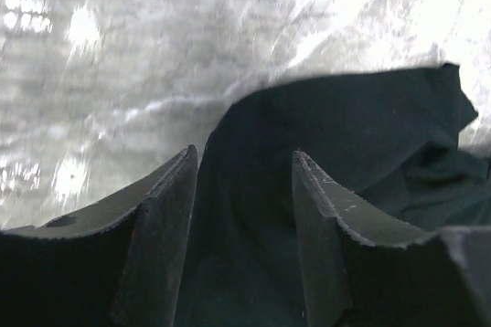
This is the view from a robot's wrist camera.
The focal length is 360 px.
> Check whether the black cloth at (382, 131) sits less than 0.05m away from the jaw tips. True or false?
False.
